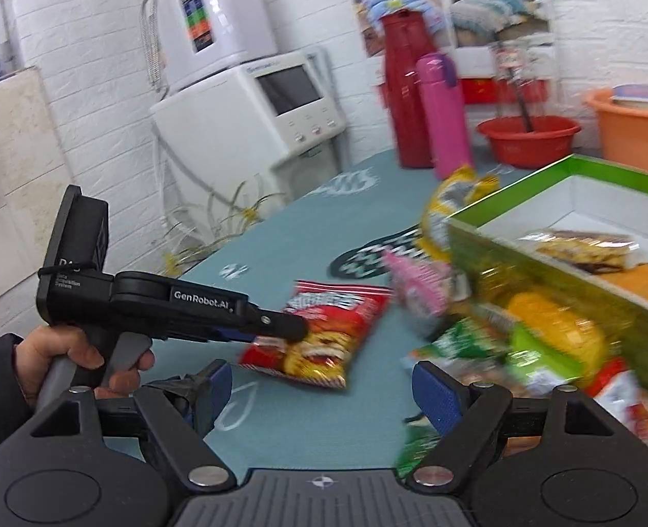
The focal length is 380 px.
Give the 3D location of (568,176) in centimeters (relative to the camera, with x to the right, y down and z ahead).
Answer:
(26.7, -9.6, 34.9)

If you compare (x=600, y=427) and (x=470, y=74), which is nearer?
(x=600, y=427)

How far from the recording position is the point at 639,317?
0.486 ft

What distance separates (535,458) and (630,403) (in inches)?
5.32

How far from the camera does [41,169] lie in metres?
0.759

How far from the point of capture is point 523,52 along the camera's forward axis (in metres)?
0.479

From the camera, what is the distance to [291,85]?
29.71 inches

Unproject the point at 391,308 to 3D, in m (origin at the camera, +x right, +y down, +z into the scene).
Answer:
(0.058, 0.038, 0.322)

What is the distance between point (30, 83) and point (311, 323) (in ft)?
3.271

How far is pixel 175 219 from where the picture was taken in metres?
1.065

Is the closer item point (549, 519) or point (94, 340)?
point (549, 519)

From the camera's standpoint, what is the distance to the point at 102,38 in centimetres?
81.8

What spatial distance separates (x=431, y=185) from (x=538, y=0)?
1.303ft

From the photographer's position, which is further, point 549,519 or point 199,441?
point 199,441

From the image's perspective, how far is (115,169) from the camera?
92.8 cm

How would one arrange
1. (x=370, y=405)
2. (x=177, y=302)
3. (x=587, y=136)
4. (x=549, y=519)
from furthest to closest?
(x=587, y=136), (x=370, y=405), (x=177, y=302), (x=549, y=519)

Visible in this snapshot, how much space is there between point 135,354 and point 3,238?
0.819m

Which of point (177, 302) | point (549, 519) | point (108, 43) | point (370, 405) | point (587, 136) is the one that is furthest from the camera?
point (108, 43)

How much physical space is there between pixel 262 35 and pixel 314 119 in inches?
9.19

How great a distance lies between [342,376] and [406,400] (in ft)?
0.148

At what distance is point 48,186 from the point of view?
781 mm

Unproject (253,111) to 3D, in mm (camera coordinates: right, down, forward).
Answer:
(-138, -297, 700)

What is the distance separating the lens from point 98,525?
3.8cm
